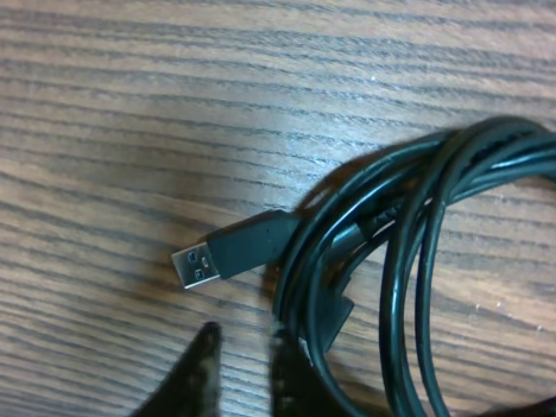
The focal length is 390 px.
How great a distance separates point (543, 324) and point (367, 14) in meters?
0.123

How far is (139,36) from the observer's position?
4.73 inches

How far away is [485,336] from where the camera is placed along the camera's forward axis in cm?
13.9

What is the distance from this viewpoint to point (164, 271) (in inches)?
4.86

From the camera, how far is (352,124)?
13.0 cm

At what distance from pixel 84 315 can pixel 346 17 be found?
130mm

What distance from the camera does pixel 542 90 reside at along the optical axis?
0.139m

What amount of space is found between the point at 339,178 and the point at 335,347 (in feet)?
0.186

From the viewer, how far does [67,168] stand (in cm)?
11.8

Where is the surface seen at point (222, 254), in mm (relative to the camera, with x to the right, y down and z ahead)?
(-17, 14, 118)

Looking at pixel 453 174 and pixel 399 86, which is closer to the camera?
pixel 453 174

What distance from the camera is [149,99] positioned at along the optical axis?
0.121 metres

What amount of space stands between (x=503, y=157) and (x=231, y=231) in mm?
81

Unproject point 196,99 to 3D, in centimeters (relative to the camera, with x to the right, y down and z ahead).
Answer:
(-2.6, -3.5, 12.3)

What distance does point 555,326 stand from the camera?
142mm

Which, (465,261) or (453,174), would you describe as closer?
(453,174)

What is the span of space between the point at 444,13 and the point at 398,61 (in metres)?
0.023

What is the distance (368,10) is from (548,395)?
0.148 meters

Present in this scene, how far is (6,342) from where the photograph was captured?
11.7 centimetres

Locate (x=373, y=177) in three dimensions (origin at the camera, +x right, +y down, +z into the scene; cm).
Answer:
(2.9, -1.0, 12.2)
